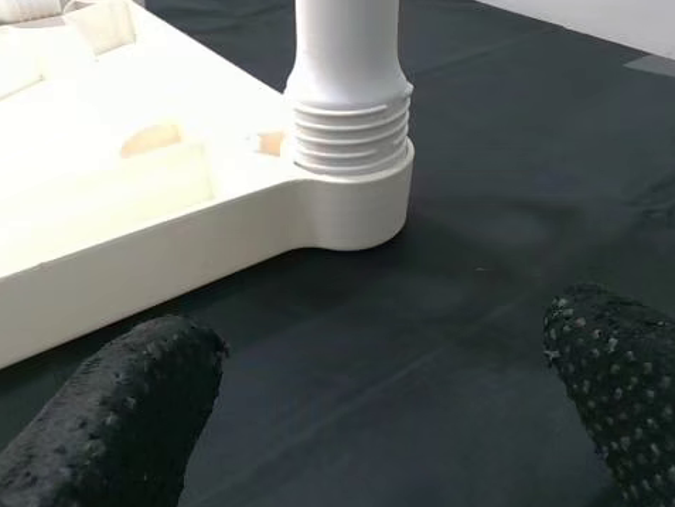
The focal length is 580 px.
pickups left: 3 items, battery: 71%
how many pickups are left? there are 3 items left to pick up.
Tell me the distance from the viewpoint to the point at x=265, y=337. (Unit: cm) 22.1 cm
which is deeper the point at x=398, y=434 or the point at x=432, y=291 the point at x=432, y=291
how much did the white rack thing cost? can't tell from the photo.
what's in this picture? two dark textured gripper fingers are open over a black surface, near the corner of a white plastic shelf or rack with a round post and some pale items on it.
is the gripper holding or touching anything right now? no, its fingers are open with nothing between them.
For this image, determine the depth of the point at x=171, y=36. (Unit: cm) 40.6 cm
